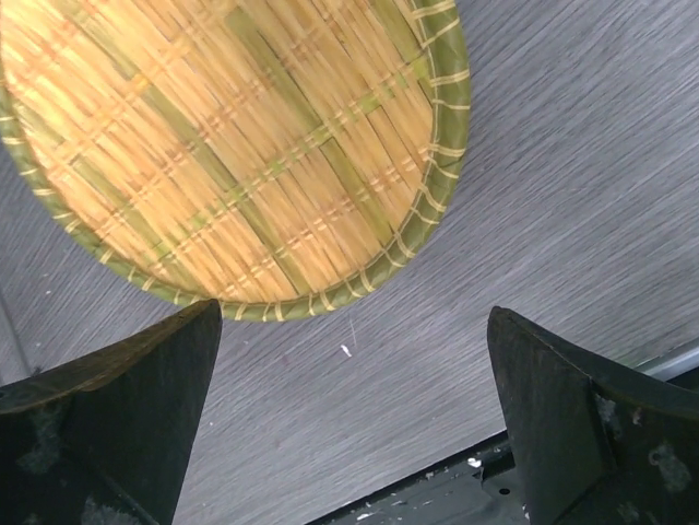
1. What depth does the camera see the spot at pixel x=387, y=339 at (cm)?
23.8 cm.
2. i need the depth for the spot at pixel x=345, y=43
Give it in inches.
6.3 in.
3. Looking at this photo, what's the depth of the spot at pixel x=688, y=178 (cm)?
17.5 cm.
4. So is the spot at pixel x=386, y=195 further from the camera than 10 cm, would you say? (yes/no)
Yes.
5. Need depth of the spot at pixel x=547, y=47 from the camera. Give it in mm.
161 mm.
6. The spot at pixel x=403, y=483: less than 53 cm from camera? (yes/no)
Yes.
